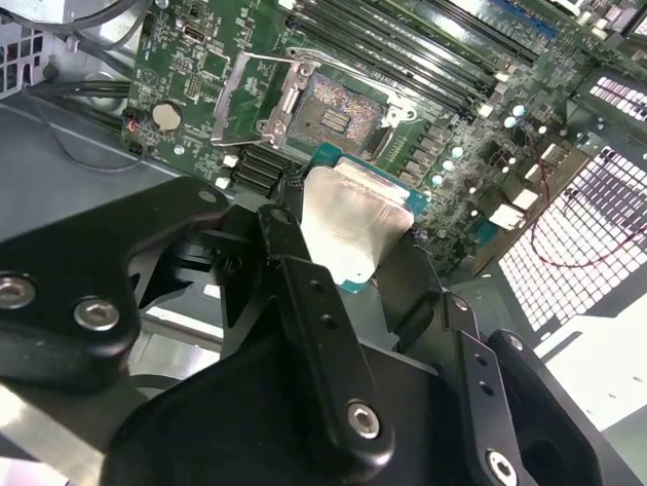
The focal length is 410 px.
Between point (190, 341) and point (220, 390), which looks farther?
point (190, 341)

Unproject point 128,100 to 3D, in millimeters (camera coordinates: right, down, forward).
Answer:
(-142, -104, 295)

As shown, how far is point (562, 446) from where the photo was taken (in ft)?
0.285

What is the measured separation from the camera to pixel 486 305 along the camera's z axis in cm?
30.1

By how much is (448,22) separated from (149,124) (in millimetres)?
222

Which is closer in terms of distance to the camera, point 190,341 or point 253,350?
point 253,350

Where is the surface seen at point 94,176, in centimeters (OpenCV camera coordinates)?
(-15.8, -4.6, 27.9)

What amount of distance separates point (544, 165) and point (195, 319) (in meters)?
0.266

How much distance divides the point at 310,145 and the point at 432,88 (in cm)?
9.6

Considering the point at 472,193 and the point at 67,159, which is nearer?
the point at 67,159

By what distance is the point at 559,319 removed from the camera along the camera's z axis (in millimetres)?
254

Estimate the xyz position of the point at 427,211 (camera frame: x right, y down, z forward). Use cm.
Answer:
(8.8, -2.7, 34.3)

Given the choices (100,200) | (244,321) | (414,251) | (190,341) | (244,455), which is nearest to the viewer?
(244,455)

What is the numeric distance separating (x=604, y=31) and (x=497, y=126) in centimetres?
9.4

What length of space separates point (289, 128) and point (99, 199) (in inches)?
5.45

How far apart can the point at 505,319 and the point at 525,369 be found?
0.667 ft

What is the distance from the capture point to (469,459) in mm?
66

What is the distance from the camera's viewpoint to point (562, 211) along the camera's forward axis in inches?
11.19

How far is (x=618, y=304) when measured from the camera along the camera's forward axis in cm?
21.8

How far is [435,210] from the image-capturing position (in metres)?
0.343

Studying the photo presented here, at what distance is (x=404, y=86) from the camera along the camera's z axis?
28.4 cm

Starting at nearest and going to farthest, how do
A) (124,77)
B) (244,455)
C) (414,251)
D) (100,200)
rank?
(244,455) < (414,251) < (100,200) < (124,77)

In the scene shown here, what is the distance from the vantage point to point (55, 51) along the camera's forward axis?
0.957 feet
